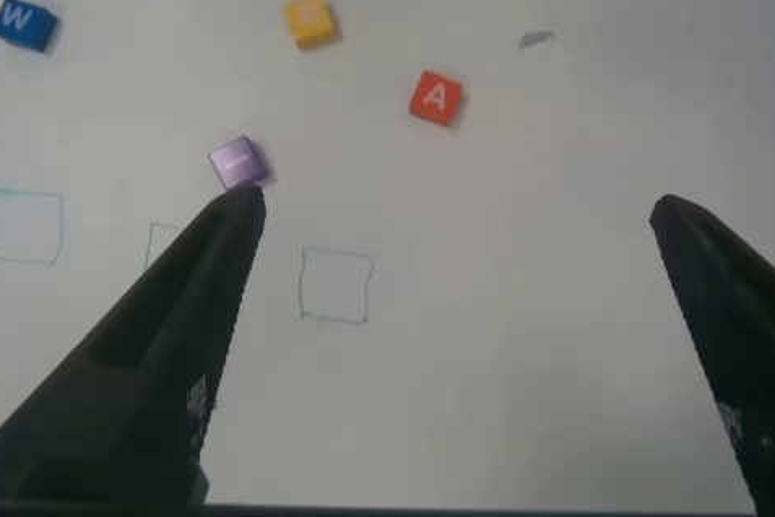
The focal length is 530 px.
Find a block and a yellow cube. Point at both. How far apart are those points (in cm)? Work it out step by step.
Block: at (25, 21), depth ~ 37.6 cm
Yellow cube: at (311, 21), depth ~ 37.8 cm
Offset in the image plane ~ 20.6 cm
Depth offset = 37.8 - 37.6 = 0.2 cm
Straight-line distance = sqrt(offset in the image plane**2 + depth offset**2) = sqrt(20.6**2 + 0.2**2) = 20.6 cm
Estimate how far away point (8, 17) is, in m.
0.375
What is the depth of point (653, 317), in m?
0.373
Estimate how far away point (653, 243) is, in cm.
38.0
